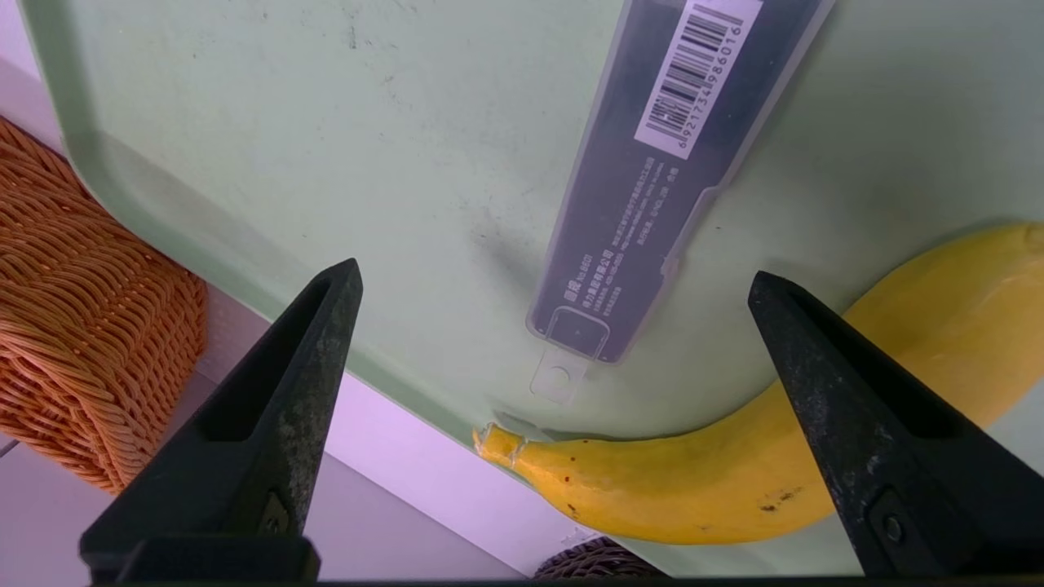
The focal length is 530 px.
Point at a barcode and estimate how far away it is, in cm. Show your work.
Location: (697, 80)
Edges: (666, 55), (724, 82)
Size in pixels = sqrt((724 - 666)^2 + (82 - 55)^2) = 64 px
Real size ≈ 1.3 cm
Distance from the camera = focal length * real size / size in pixels = 530 * 1.3 / 64 = 10.8 cm
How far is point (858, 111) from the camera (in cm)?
11.1
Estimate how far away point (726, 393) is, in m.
0.18
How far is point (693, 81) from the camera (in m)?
0.11
